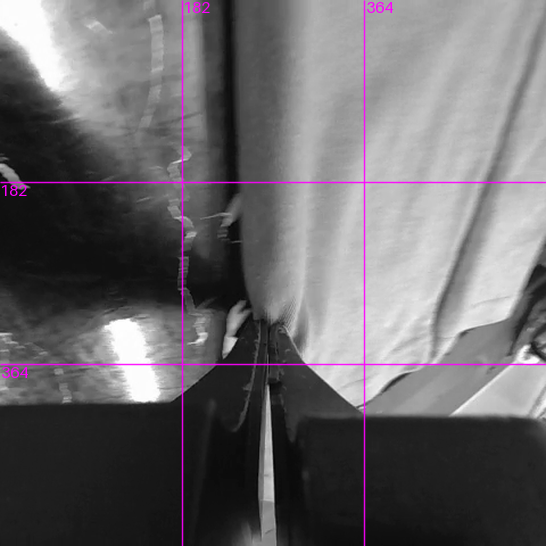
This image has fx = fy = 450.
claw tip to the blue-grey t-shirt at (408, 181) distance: 7.9 cm
